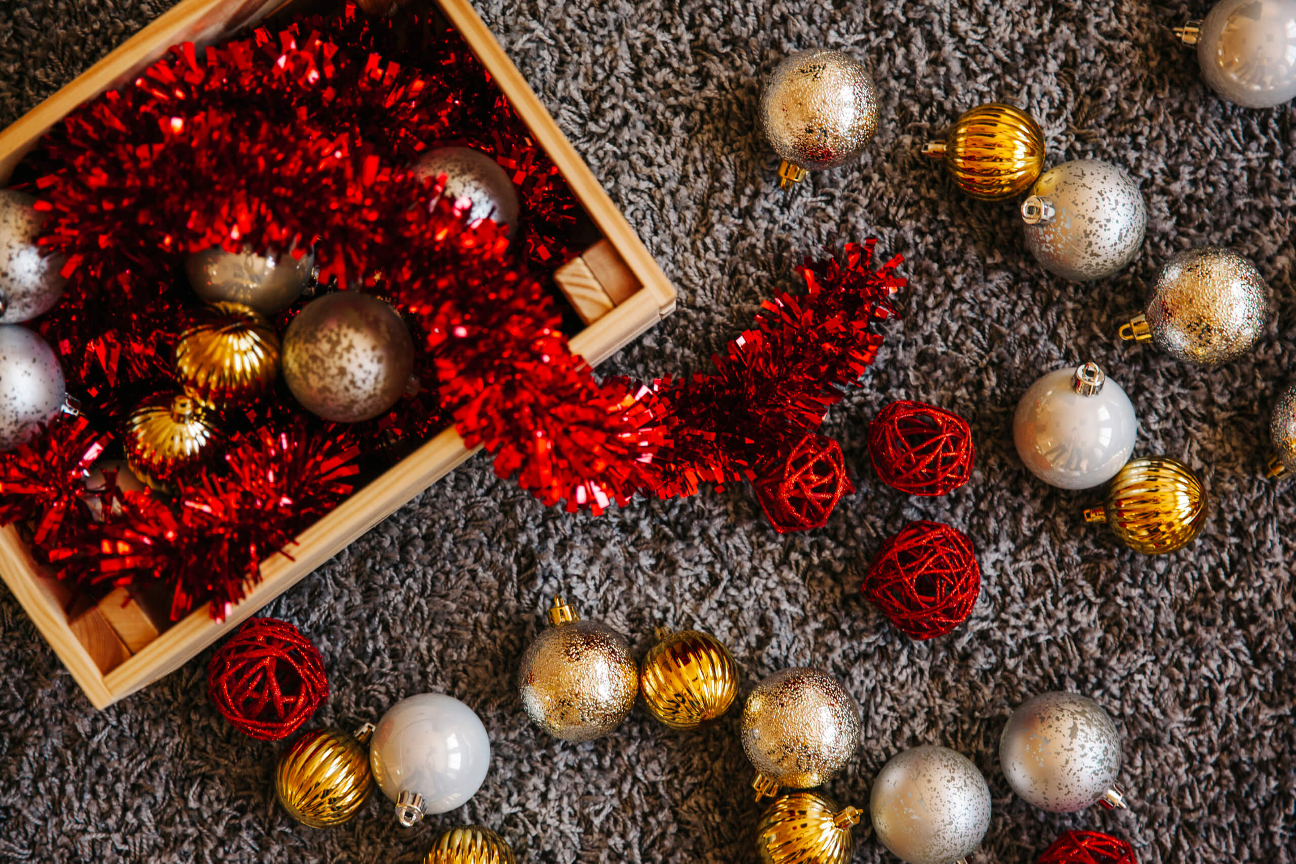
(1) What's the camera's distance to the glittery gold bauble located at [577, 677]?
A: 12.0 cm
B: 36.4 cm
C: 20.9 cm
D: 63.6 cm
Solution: D
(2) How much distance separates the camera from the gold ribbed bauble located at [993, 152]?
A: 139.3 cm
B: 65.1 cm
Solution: B
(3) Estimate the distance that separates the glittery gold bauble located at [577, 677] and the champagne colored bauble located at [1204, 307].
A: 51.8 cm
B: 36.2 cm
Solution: B
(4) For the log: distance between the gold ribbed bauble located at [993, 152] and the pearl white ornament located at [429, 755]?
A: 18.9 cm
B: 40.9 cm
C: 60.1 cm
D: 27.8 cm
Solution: B
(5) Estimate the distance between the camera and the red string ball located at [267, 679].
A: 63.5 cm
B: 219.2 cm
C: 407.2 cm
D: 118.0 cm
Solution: A
